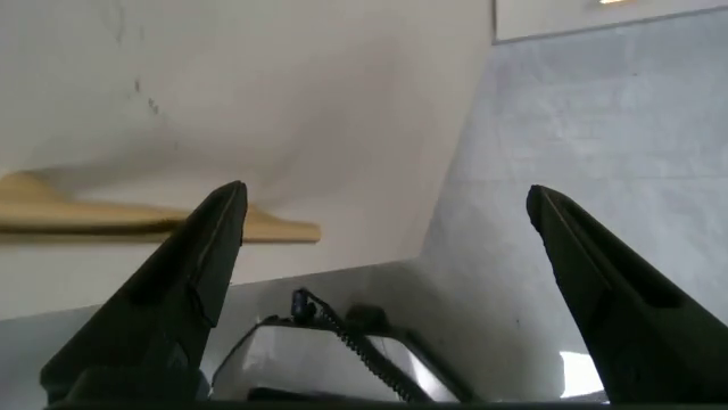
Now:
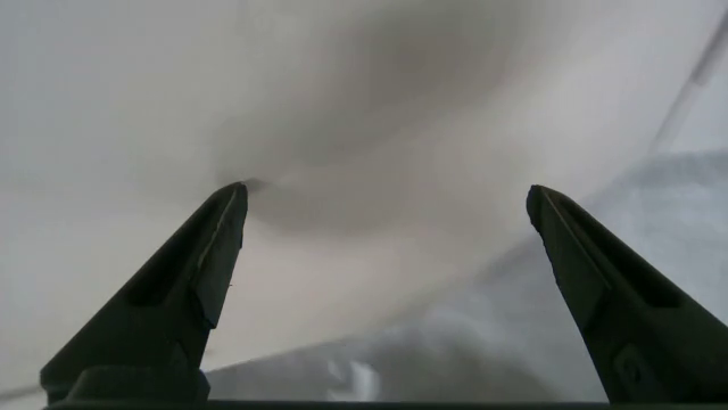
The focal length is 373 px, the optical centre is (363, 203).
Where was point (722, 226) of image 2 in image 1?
[533, 104]
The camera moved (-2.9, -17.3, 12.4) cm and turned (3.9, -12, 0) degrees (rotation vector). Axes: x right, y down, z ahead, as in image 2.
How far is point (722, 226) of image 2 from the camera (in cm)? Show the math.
Same point in image 1: (533, 104)
Lens distortion: small
Without the rotation = (533, 104) rotated by (-3.9, 12, 0) degrees = (635, 120)
Disparity in y = 120 - 226 = -106 px
Pixels from centre = 120 - 203 = -83 px
Depth = (focal length * move down - pixels from centre * move ahead) / disparity = (373 * (-17.3) - (-83) * 12.4) / (-106) = (-6452.9 - (-1029.2)) / (-106) = -5423.7 / (-106) = 51.2 cm
